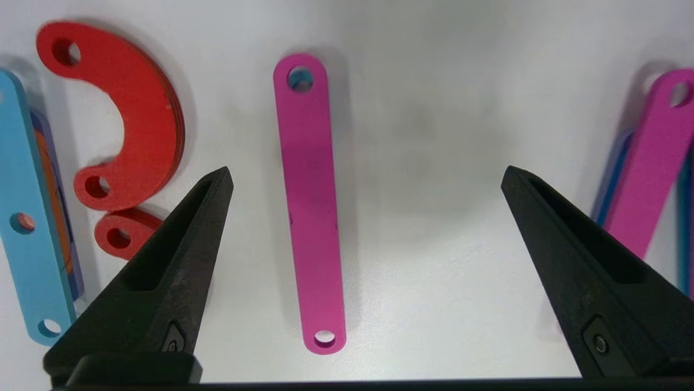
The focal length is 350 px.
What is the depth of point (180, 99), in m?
0.138
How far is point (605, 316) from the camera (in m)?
0.074
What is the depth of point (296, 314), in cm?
16.8
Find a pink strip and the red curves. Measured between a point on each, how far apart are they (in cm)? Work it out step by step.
Pink strip: pixel (312, 201), depth ≈ 14.2 cm
Red curves: pixel (138, 125), depth ≈ 13.3 cm
Difference across the image ≈ 7.2 cm
Depth difference = 14.2 − 13.3 = 0.9 cm
Straight-line distance = √(difference across the image² + depth difference²) = √(7.2² + 0.9²) = 7.3 cm
